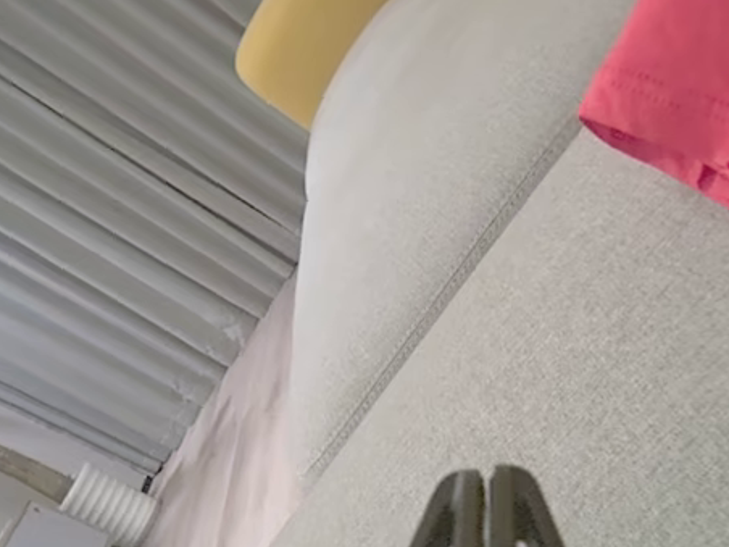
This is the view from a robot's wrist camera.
Query: If I'm looking through this camera, how far away is the surface at (407, 270)?
Result: 65.8 cm
Query: distance the surface at (407, 270) and the surface at (462, 405)
Result: 34.2 cm
Query: Where along the depth axis is the surface at (470, 407), counting from the camera?
Result: 31.2 cm
Query: Check: the surface at (610, 505) nearer than 9 cm to camera?
Result: No
Query: From the viewpoint of this shot, is the surface at (462, 405) under 60 cm away?
Result: Yes
Query: Tell me the distance from the viewpoint to the surface at (718, 328).
Result: 20.7 cm
Query: Measure how far the surface at (718, 328) and the surface at (470, 407) are from each other.
Result: 12.5 cm
Query: Roughly how far is the surface at (18, 158) from the surface at (54, 308) in the actual scene?
Result: 67.4 cm
